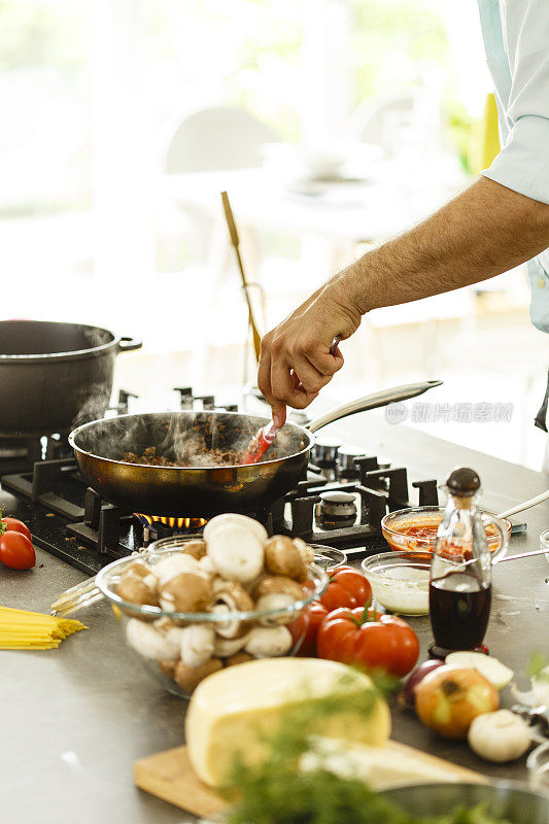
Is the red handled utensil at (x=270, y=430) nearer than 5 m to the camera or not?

yep

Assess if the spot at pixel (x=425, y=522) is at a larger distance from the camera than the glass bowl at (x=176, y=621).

yep

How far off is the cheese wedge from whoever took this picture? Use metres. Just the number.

1.39

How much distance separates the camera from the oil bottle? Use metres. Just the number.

1.66

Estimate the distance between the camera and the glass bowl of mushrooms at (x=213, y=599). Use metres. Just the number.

1.53

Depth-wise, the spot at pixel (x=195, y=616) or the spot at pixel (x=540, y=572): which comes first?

spot at pixel (x=195, y=616)

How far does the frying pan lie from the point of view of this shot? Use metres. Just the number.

1.91

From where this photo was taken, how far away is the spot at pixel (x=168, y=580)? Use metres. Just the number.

1.53

